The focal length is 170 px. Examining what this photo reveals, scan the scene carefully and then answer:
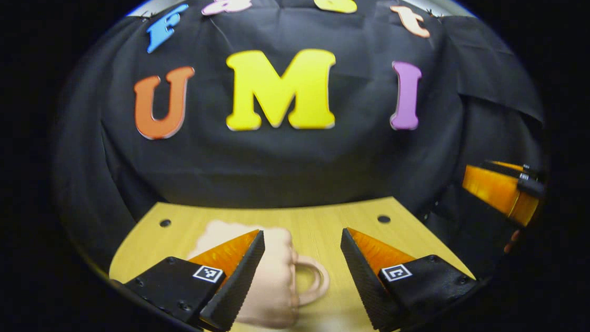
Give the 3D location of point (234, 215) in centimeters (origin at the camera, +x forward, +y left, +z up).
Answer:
(55.6, 22.2, -20.5)

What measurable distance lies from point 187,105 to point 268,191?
43.3 cm

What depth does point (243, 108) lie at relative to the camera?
0.453 meters

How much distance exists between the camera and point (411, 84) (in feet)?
1.475

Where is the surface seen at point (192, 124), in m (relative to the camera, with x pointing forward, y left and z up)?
(0.453, 0.336, 0.148)

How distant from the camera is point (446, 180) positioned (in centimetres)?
54.8

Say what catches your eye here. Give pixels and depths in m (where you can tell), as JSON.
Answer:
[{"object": "bench", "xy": [318, 221], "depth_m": 0.525}, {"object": "pale pink suitcase", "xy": [276, 280]}]

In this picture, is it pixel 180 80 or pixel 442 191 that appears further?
pixel 442 191

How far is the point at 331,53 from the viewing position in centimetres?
40.7

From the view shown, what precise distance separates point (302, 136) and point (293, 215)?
0.309 m

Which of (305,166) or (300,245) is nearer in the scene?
(300,245)

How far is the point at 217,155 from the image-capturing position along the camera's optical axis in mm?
497

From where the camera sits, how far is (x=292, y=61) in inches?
16.19

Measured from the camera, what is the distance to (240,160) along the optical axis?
509mm

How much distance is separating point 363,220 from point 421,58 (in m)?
0.794

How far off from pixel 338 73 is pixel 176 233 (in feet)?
2.618

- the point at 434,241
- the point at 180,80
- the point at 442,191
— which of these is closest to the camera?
the point at 434,241

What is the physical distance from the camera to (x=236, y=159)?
50.6cm
